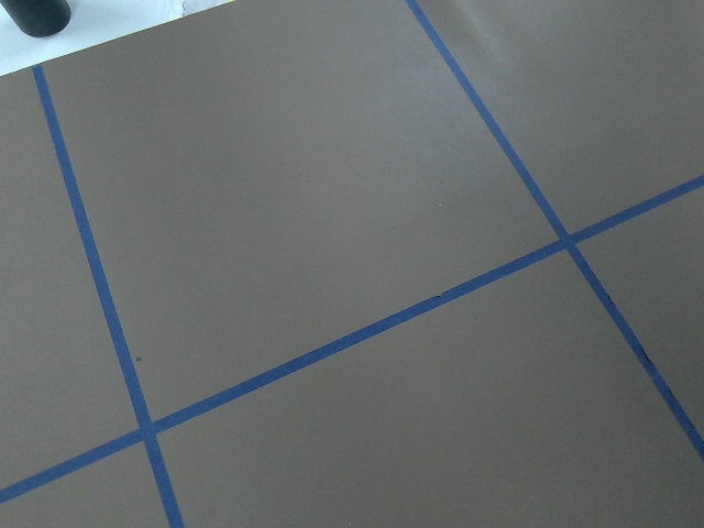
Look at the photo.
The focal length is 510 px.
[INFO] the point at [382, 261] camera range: 19 inches
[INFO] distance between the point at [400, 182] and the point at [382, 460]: 10 inches
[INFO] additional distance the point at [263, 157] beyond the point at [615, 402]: 3 inches
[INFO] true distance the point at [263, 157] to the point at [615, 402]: 15 inches
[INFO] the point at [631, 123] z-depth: 21 inches
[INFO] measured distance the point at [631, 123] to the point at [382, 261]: 12 inches
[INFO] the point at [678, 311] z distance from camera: 18 inches
